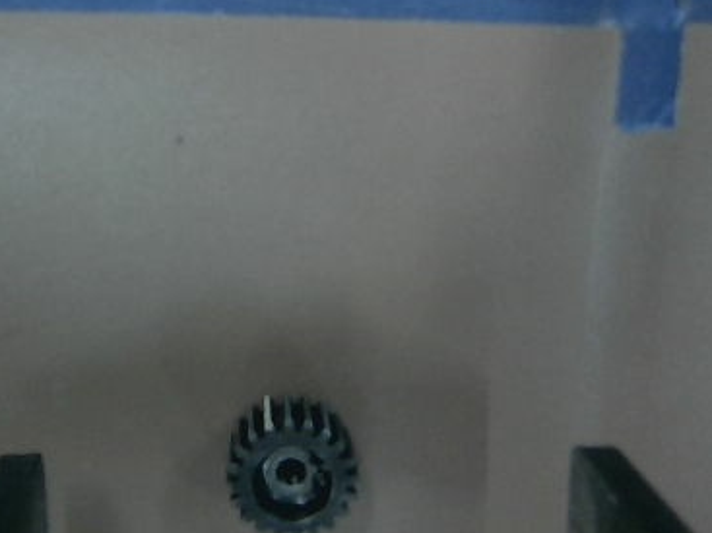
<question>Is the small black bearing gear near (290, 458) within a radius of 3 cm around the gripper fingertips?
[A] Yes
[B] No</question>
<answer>A</answer>
